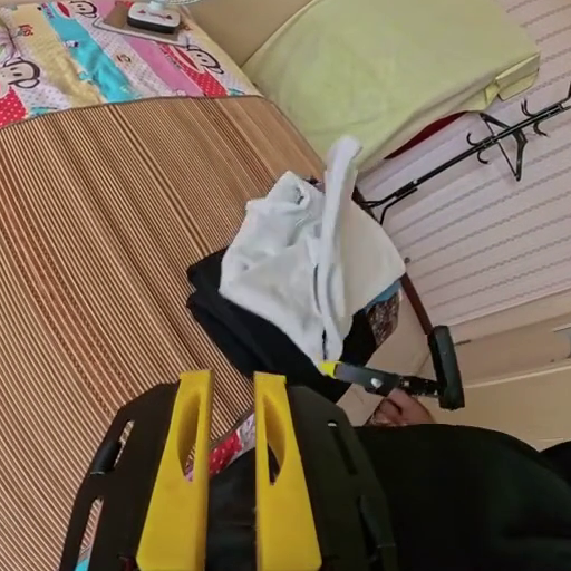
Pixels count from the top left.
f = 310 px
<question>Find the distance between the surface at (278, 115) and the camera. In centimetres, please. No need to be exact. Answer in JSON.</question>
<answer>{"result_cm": 100}</answer>
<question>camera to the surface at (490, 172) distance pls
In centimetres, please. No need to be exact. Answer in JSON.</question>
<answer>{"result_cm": 159}</answer>
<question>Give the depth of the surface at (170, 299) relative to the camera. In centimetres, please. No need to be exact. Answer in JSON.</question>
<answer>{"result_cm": 51}</answer>
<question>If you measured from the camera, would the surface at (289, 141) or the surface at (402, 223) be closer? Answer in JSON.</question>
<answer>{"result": "surface at (289, 141)"}</answer>
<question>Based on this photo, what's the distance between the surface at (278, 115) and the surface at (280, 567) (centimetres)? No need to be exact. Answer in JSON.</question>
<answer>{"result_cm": 114}</answer>
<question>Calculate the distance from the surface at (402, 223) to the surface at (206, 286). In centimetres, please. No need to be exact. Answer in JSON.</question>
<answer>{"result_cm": 191}</answer>
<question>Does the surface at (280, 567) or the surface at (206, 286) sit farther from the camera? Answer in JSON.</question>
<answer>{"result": "surface at (206, 286)"}</answer>
